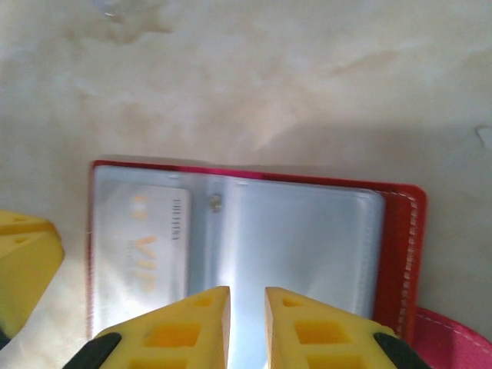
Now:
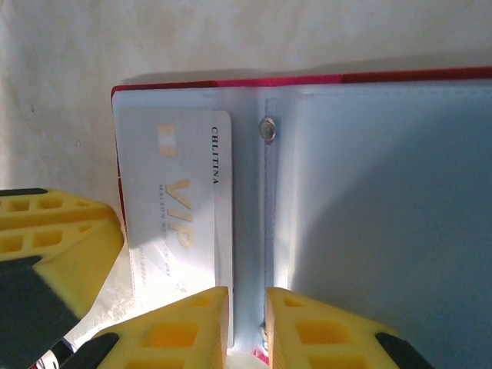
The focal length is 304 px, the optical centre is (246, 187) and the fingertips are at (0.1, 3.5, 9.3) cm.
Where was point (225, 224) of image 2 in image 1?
[180, 272]
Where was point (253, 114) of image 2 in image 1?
[204, 192]
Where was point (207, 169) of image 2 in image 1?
[169, 229]
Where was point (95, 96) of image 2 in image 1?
[70, 165]
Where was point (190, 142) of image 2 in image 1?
[157, 209]
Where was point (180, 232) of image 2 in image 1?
[143, 278]
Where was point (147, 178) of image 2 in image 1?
[118, 236]
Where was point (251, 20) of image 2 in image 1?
[206, 130]
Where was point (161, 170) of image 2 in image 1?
[129, 229]
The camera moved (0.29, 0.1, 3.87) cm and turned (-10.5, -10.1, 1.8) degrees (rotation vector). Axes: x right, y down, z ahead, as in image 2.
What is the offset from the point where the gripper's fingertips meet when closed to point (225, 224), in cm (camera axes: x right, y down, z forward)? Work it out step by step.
Match in image 1: (180, 272)
Lens distortion: small, but the point shifts too little to triangulate reliably
Depth ≈ 10.1 cm
Right of the camera = (x − centre x) × depth ÷ focal length = (225 − 246) × 10.1 ÷ 304 = -0.7 cm
Down from the camera = (y − centre y) × depth ÷ focal length = (224 − 187) × 10.1 ÷ 304 = 1.2 cm
From the fingertips = (right, down, depth) − fingertips = (-0.7, 1.2, 10.1) − (0.1, 3.5, 9.3) = (-0.8, -2.3, 0.8) cm
Between the fingers? no
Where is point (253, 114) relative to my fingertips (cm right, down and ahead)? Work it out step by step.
Match in image 1: (204, 192)
Lens distortion: small
With the camera's turn undone = (204, 192) rotated by (10.5, 10.1, -1.8) degrees = (257, 136)
Shift in y = 136 − 114 = 22 px
Pixels from centre = 136 − 187 = -51 px
Depth = (focal length × move down − pixels from centre × move ahead) ÷ shift = (304 × 0.1 − (-51) × 3.87) ÷ 22 = (30.4 − (-197.37)) ÷ 22 = 227.77 ÷ 22 = 10.4 cm
Right of the camera = (x − centre x) × depth ÷ focal length = (253 − 246) × 10.4 ÷ 304 = 0.2 cm
Down from the camera = (y − centre y) × depth ÷ focal length = (114 − 187) × 10.4 ÷ 304 = -2.5 cm
From the fingertips = (right, down, depth) − fingertips = (0.2, -2.5, 10.4) − (0.1, 3.5, 9.3) = (0.1, -6.0, 1.1) cm
Between the fingers? no
